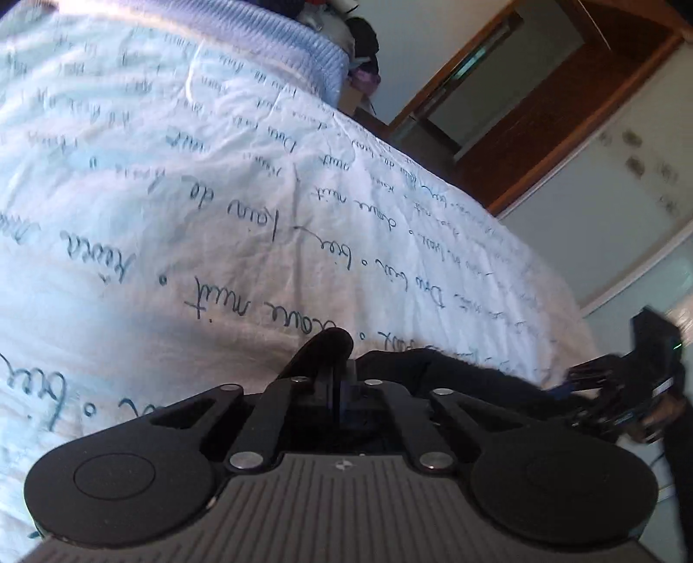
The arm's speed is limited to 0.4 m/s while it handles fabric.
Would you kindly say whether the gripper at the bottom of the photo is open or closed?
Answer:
Closed or nearly closed
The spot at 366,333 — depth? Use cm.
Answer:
roughly 21.1 cm
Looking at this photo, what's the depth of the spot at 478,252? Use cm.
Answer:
roughly 42.2 cm
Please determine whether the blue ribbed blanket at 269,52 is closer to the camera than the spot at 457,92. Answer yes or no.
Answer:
yes
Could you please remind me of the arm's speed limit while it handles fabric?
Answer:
The arm's speed limit while handling fabric is 0.4 m/s.
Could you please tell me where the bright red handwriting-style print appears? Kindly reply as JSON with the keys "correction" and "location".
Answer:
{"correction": "The handwriting-style print is dark, not bright red.", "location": "on the pale sheet"}
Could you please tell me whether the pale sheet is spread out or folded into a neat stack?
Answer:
The pale sheet is spread out across the surface.
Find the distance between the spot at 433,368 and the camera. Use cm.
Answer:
roughly 20.7 cm
